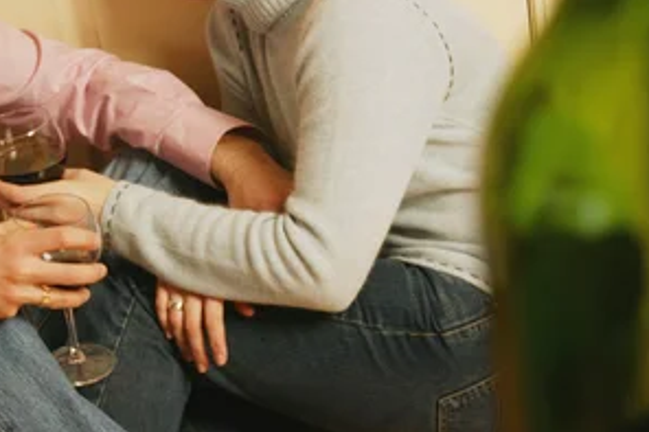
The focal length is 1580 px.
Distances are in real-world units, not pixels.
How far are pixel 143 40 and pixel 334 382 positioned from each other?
571mm

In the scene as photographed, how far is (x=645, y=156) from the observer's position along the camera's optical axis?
0.36m

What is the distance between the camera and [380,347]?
1.71 metres

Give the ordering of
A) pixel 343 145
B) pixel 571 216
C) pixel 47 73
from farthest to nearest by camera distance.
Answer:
pixel 47 73
pixel 343 145
pixel 571 216

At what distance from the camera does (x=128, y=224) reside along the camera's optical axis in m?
1.69

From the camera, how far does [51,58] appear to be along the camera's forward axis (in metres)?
1.94

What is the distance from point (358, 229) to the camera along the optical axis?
1591 millimetres

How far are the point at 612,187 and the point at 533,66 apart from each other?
3cm

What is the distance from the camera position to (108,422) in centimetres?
154

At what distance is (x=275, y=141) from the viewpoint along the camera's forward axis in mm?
1923

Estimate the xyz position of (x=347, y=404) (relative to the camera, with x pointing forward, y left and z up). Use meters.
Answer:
(1.73, -0.03, -0.21)

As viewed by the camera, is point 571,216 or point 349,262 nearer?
point 571,216

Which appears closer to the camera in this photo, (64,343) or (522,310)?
(522,310)

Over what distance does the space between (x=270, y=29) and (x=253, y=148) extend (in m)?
0.14

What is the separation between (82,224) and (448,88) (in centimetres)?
42

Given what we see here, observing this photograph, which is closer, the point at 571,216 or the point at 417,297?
the point at 571,216

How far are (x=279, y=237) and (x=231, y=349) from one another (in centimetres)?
17

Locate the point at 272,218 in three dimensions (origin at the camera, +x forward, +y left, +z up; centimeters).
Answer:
(163, 5, 0)

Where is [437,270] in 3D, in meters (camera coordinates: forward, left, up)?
(1.74, -0.12, -0.06)

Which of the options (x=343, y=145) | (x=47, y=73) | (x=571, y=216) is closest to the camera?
(x=571, y=216)

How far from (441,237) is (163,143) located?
35 centimetres

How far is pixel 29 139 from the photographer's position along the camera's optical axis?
1685 mm

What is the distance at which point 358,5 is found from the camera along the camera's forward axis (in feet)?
5.33
